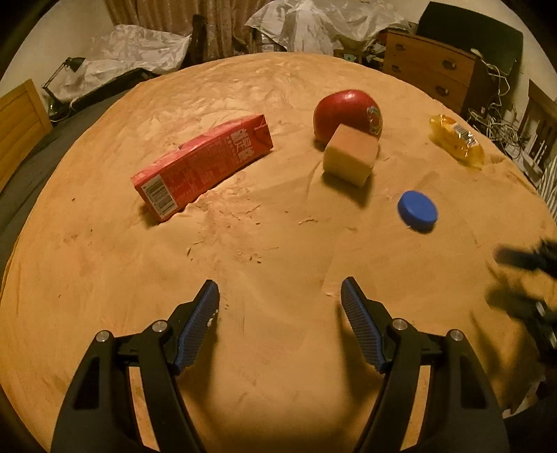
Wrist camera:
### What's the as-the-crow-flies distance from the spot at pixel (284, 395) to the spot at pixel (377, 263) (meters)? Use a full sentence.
In the real scene, the spot at pixel (284, 395) and the spot at pixel (377, 263) are separated by 0.104 m, point to point.

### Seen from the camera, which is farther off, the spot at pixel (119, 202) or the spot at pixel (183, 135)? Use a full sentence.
Of the spot at pixel (119, 202) and the spot at pixel (183, 135), the one sitting further away is the spot at pixel (183, 135).

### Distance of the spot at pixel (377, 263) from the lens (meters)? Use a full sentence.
In this image, the depth of the spot at pixel (377, 263) is roughly 0.138 m.

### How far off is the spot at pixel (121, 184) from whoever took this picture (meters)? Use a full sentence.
Along the camera's viewing axis, the spot at pixel (121, 184) is 0.200 m out.

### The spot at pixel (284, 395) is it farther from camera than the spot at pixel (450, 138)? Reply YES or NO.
NO

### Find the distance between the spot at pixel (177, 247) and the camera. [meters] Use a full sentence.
Along the camera's viewing axis, the spot at pixel (177, 247) is 0.144 m out.

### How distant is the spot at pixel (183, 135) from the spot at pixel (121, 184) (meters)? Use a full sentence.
The distance from the spot at pixel (121, 184) to the spot at pixel (183, 135) is 0.114 m.

